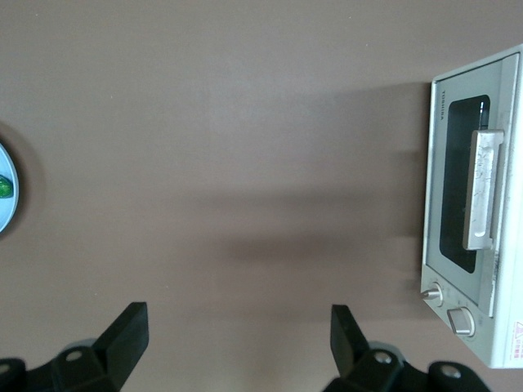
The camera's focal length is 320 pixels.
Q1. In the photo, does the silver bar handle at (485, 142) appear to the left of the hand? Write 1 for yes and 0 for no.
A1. 0

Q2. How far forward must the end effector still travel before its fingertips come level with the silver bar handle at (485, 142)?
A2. That'd be 0.192 m.

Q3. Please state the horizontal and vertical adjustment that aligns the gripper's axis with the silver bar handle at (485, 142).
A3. It's 0.244 m to the right and 0.087 m up in the gripper's frame.

